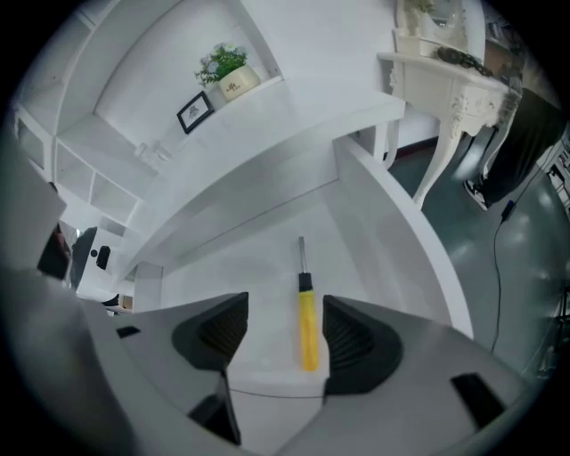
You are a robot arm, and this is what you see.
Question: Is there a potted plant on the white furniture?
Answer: Yes, there is.

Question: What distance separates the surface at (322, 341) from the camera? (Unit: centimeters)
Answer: 12.9 cm.

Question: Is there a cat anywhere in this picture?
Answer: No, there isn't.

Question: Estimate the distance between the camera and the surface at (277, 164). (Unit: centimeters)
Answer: 9.5 cm.

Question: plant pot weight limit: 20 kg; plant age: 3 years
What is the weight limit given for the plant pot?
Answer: 20 kg

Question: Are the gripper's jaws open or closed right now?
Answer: The gripper is open, with a gap between its two jaws.

